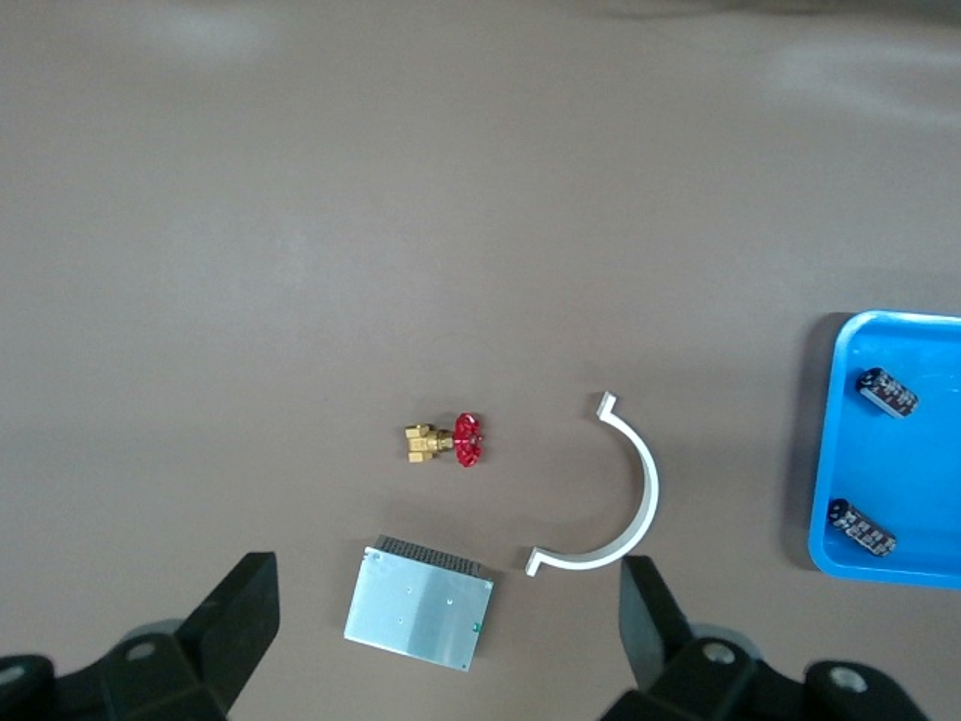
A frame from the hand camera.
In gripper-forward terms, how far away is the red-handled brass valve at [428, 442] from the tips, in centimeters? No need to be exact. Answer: about 40 centimeters
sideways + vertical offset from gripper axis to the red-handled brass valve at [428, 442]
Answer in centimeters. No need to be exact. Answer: 5 centimeters left; 5 centimeters down
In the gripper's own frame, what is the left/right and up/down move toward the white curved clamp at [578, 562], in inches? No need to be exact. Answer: 4 inches right; 7 inches down
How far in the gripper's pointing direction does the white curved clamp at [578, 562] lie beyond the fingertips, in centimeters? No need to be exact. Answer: about 40 centimeters
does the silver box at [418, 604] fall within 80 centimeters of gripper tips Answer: yes
